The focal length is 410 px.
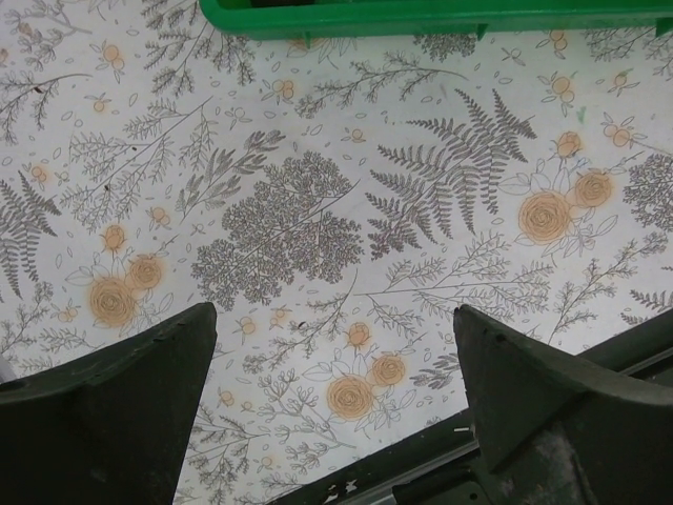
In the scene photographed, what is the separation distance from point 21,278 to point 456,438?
0.41m

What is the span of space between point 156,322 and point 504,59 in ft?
1.15

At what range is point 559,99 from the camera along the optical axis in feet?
1.00

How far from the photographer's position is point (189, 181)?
332mm

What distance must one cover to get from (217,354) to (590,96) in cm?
36.0

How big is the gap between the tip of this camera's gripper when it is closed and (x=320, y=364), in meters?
0.21

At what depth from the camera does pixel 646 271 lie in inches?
12.54

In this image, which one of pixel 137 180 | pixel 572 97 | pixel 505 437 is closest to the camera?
pixel 505 437

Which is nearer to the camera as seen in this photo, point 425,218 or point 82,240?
point 425,218

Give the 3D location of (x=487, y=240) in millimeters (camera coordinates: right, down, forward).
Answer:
(118, -13, 323)

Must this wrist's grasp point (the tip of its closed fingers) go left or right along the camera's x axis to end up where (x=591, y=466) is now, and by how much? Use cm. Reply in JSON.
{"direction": "right", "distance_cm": 4.4}

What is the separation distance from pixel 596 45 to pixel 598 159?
0.08 m

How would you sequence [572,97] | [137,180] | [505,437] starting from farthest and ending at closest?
[137,180], [572,97], [505,437]

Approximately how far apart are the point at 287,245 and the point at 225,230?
0.05 metres

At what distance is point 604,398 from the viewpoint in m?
0.07

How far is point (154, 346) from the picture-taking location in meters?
0.10

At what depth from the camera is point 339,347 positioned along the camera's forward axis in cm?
34.3

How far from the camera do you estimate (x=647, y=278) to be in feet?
1.05

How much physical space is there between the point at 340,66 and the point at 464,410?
0.973 feet

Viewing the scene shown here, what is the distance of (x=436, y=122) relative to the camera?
0.31 meters

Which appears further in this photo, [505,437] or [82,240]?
[82,240]

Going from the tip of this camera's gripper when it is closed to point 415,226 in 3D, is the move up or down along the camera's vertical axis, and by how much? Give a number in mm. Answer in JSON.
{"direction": "up", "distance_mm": 43}

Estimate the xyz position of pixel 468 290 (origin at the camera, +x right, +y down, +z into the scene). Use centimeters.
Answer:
(10.5, 2.8, 33.0)

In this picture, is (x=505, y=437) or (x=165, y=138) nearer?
(x=505, y=437)

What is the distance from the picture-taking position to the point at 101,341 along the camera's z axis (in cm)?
35.7

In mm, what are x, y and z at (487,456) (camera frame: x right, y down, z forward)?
(42, 56, 115)

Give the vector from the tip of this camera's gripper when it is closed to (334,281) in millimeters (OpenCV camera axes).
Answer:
(-1, 1, 187)
